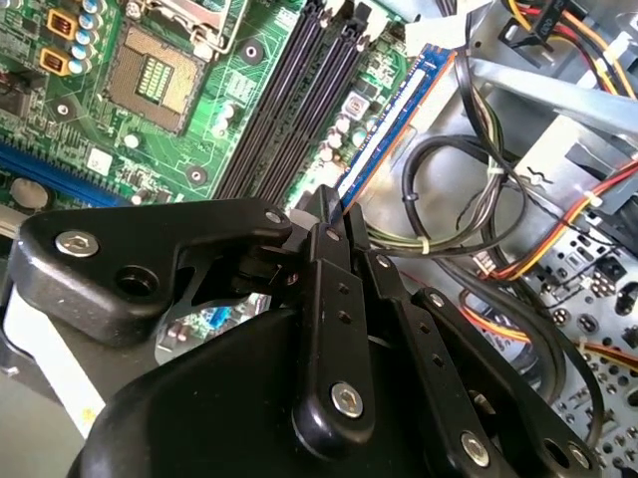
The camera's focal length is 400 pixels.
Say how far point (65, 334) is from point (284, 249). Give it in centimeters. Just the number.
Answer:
5.8
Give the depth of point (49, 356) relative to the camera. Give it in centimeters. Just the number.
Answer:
6.7
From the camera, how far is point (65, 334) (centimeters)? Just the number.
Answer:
6.7
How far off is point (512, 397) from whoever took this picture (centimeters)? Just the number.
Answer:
8.8
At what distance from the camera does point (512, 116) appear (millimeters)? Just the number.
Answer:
220
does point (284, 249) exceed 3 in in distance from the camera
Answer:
yes
